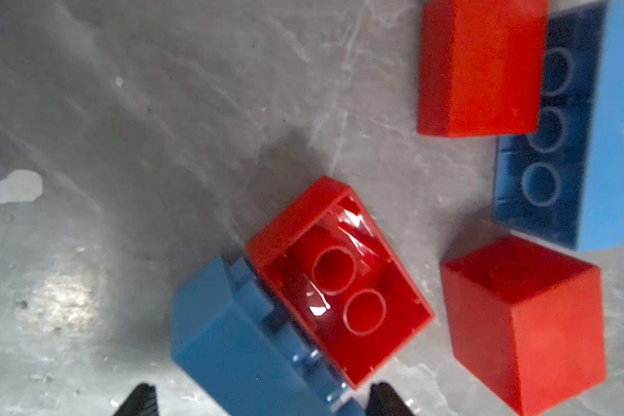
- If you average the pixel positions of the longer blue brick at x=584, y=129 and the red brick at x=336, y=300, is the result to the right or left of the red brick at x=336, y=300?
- right
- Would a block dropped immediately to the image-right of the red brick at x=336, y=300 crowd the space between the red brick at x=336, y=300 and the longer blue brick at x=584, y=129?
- yes
